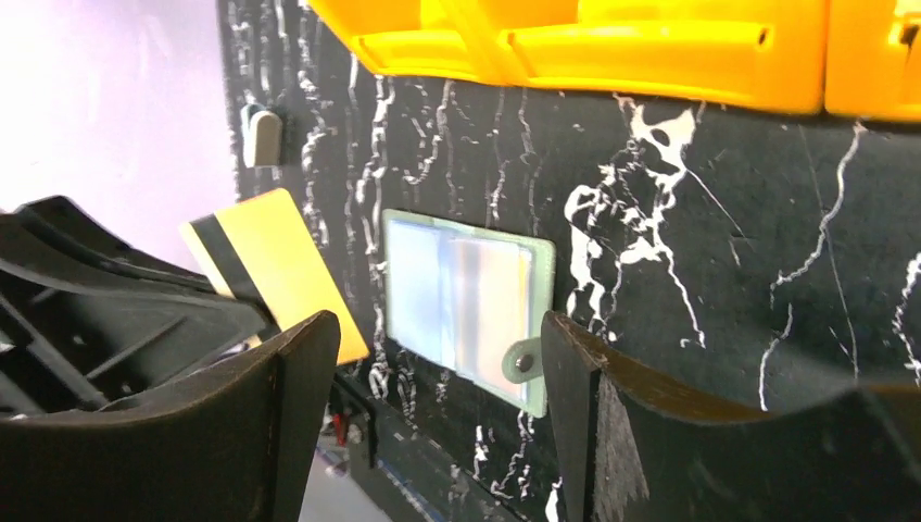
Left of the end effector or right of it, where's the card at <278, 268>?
left
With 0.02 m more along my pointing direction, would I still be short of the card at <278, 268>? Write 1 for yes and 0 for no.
1
